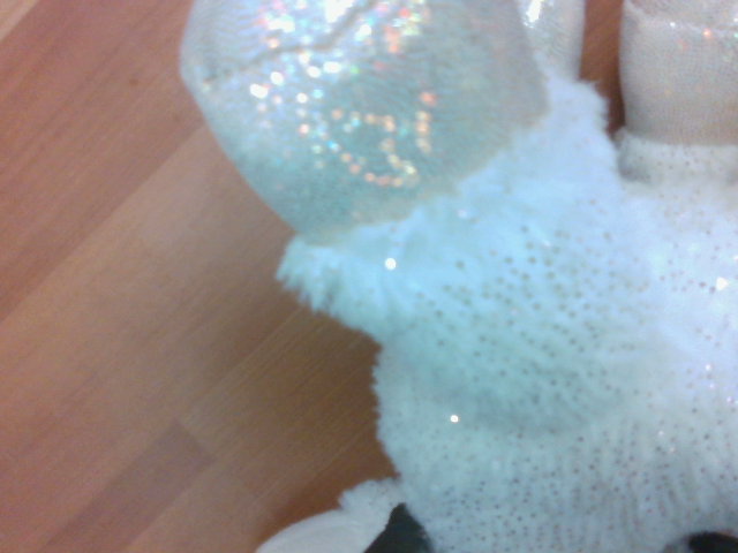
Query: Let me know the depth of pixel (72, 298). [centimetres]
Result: 15.1 centimeters
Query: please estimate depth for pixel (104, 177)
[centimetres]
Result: 14.8 centimeters
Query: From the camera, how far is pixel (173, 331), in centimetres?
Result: 15.1 centimeters
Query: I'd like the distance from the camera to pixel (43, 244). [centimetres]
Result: 15.0 centimeters
